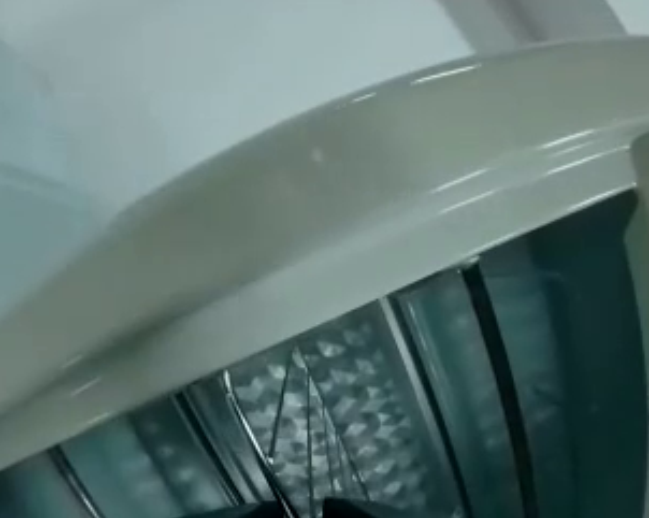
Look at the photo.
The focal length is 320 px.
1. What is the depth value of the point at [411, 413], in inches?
I'd say 11.0 inches.
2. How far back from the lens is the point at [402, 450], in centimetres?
27.6 centimetres, roughly.
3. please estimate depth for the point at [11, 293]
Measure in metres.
That's 0.159 metres.
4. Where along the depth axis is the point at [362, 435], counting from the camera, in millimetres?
It's 275 millimetres away.
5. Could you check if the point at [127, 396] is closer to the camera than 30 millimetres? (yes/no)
No.
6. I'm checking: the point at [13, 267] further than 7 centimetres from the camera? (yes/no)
Yes.
